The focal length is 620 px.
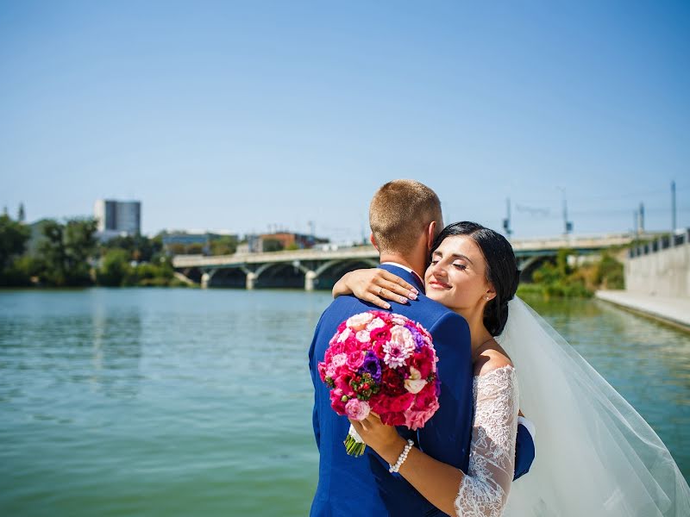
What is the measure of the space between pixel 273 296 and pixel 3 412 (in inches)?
1774

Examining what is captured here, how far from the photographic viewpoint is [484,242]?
6.30 ft

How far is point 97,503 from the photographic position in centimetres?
496

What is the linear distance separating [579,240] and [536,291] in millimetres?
9432

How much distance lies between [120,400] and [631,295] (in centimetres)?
3063

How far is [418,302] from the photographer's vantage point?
1.65 m

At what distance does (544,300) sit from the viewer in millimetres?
37774

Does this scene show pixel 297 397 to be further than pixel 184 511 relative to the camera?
Yes

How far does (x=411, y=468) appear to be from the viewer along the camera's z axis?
156 cm

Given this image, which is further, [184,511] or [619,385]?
[619,385]

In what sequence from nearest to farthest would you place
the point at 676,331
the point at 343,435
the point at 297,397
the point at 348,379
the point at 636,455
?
1. the point at 348,379
2. the point at 343,435
3. the point at 636,455
4. the point at 297,397
5. the point at 676,331

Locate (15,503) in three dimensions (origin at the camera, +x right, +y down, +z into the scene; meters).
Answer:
(-2.67, 1.99, 4.97)

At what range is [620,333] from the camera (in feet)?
54.5

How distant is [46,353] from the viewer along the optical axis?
14.0 metres

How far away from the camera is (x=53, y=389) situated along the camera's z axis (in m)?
9.65

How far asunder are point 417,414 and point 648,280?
37.3m

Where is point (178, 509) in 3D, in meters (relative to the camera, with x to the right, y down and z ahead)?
(-1.32, 1.98, 4.86)

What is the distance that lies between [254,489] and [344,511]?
12.9ft

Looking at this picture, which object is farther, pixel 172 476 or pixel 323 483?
pixel 172 476

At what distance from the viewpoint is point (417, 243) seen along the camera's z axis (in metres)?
1.94

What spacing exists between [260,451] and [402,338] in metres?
5.38

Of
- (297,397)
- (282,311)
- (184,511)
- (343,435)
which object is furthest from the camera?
(282,311)

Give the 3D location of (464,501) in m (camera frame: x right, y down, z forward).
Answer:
(0.31, 0.62, 1.59)
